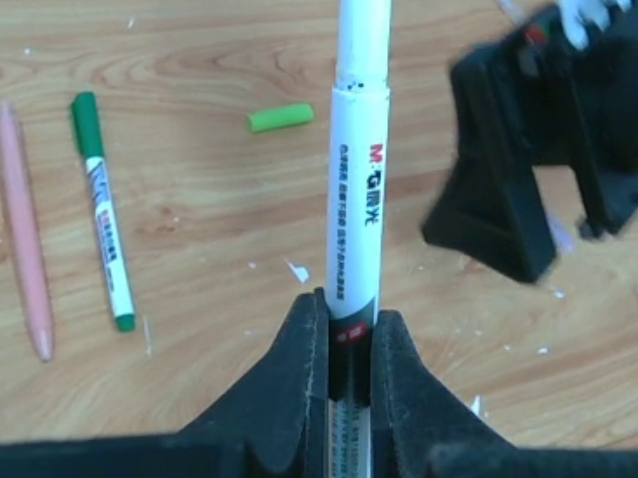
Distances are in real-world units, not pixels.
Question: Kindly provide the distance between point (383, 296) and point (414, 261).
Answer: approx. 3.3 cm

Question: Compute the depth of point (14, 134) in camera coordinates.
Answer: approx. 37.8 cm

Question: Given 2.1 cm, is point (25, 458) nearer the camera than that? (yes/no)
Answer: no

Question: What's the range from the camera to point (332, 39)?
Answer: approx. 47.3 cm

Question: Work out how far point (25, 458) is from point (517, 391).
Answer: approx. 41.4 cm

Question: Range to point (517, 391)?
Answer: approx. 41.7 cm

